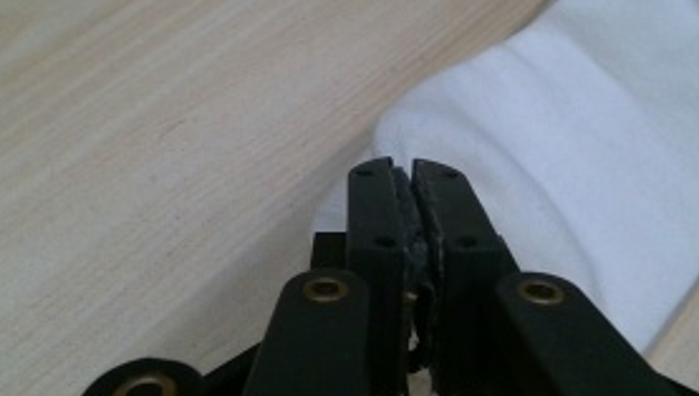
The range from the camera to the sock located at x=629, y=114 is 15.9 cm.
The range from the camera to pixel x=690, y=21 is 16.0 cm.
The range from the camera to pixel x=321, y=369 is 5.9 cm.
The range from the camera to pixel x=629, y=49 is 16.1 cm.
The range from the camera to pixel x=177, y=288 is 13.2 cm.
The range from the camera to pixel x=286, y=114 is 15.6 cm.
